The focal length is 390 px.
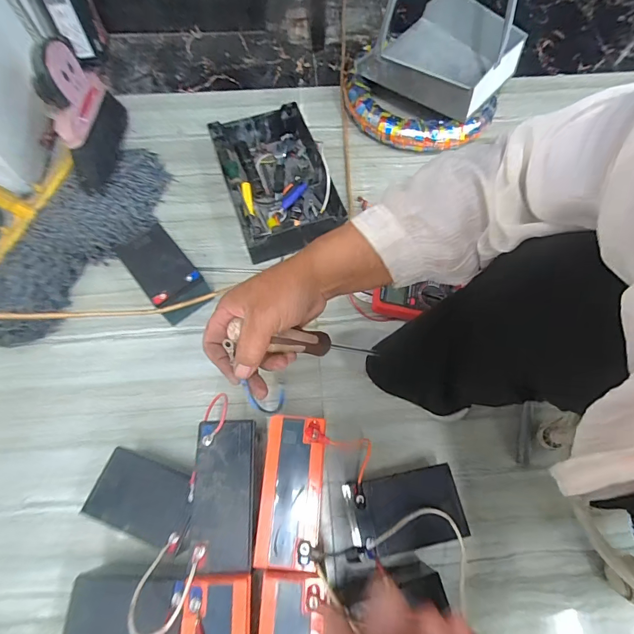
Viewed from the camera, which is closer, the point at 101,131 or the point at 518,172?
the point at 518,172

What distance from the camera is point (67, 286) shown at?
80.8 centimetres

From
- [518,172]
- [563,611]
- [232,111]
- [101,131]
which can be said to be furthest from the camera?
[232,111]

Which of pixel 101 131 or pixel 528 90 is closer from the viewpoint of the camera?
pixel 101 131

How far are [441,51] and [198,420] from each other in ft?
3.505

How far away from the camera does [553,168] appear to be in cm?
28.1

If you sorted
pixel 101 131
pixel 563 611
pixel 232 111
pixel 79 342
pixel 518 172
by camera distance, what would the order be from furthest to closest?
pixel 232 111 > pixel 101 131 > pixel 79 342 > pixel 563 611 > pixel 518 172

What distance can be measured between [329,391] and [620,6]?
1416mm

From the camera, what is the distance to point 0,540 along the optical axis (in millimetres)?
642

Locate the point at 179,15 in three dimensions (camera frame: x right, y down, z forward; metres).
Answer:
(-0.409, -0.894, 1.158)

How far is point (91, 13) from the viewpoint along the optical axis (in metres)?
1.033

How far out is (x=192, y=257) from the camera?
843 millimetres

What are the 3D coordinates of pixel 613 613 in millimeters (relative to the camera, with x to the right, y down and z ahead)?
(458, 457, 602)

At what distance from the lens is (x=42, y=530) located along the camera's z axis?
649 millimetres

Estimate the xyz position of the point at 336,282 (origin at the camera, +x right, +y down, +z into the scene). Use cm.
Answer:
(1.8, -3.1, 36.1)

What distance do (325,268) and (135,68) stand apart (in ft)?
3.588

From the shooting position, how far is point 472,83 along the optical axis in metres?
1.016

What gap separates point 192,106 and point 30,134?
14.94 inches

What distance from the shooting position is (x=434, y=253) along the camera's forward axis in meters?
0.341

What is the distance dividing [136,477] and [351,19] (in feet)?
4.345

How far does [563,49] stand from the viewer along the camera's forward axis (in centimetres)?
109.3

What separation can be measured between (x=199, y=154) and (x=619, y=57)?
118.0 centimetres

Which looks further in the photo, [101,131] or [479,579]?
[101,131]
